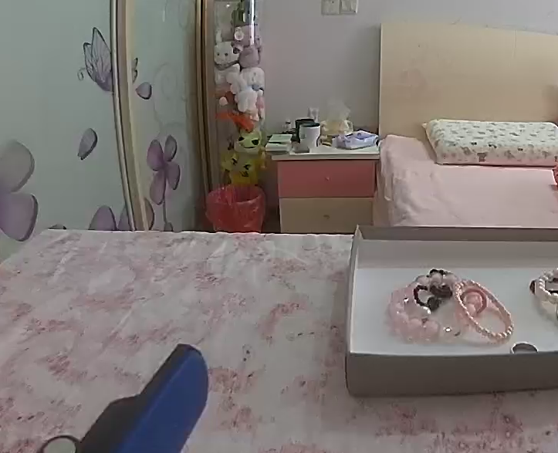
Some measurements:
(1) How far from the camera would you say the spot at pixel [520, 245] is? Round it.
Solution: 43 centimetres
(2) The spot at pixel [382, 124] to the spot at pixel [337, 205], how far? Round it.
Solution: 47 centimetres
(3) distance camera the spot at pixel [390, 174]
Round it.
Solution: 179 centimetres
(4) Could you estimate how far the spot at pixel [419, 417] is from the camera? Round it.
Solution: 26 centimetres
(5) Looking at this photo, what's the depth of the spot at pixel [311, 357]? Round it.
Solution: 33 centimetres
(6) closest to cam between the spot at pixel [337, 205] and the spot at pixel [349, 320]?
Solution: the spot at pixel [349, 320]
